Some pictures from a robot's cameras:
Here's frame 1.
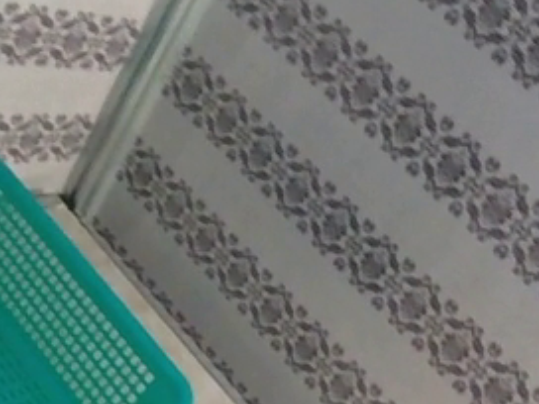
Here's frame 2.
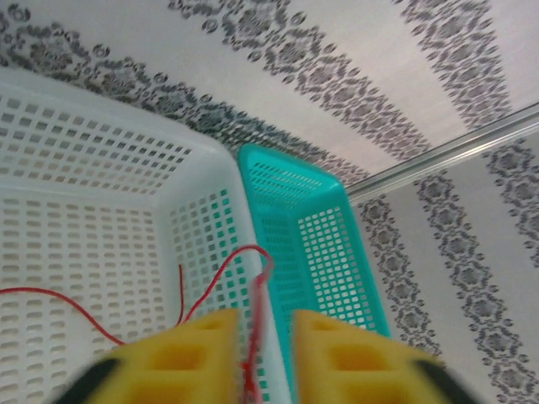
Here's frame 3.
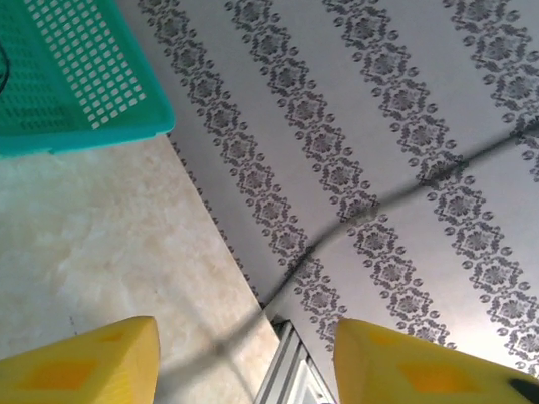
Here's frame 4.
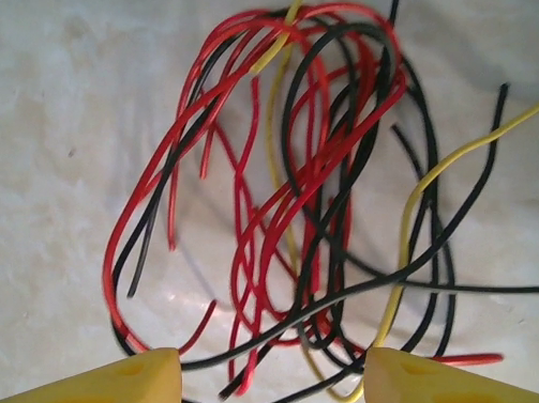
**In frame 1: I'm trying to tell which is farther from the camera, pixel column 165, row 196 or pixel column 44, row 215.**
It's pixel column 165, row 196.

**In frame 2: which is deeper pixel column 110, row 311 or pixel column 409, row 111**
That would be pixel column 409, row 111.

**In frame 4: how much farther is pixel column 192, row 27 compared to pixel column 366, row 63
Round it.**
3 cm farther.

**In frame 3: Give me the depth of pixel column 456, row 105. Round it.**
About 57 cm.

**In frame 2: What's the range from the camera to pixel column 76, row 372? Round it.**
26 cm.

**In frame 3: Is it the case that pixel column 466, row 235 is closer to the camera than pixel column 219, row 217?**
Yes

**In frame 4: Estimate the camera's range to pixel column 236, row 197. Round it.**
Maybe 21 cm.

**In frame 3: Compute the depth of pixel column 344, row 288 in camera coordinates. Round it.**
Approximately 69 cm.

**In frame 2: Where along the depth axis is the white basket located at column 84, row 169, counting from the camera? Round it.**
That's 30 cm.

